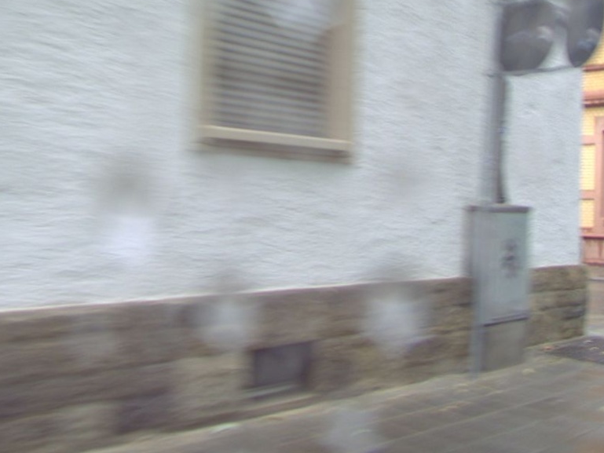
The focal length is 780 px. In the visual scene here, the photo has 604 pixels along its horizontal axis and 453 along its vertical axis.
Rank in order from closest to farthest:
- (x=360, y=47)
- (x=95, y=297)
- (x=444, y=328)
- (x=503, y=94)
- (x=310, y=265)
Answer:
(x=95, y=297) → (x=310, y=265) → (x=360, y=47) → (x=444, y=328) → (x=503, y=94)

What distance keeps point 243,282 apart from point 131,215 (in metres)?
0.94

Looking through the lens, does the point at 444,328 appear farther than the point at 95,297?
Yes

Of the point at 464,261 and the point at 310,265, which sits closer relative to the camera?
the point at 310,265

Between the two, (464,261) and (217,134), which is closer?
(217,134)

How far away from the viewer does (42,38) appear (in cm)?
385

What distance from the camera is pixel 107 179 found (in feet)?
13.7

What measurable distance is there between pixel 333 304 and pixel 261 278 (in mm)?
669

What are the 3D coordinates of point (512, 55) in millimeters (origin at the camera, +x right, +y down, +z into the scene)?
(1645, -1307, 6391)

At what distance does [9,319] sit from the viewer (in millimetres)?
3734

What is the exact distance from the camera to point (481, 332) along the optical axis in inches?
266

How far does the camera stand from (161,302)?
14.6 ft

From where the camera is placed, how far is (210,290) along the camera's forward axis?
472cm

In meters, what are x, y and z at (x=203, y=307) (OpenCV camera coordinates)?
(-0.58, 0.46, 4.51)

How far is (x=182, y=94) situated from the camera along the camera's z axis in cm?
453

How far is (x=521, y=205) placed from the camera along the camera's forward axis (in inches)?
283

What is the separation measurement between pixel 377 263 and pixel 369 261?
0.27 feet

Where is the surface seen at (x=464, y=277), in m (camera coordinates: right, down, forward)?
(1.33, 0.41, 6.68)

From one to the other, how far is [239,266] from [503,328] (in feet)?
9.87

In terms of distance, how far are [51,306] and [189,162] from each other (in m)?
1.18

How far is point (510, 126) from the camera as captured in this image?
787cm

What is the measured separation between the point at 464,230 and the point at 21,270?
4.02 m

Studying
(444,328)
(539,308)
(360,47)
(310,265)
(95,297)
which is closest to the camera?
(95,297)
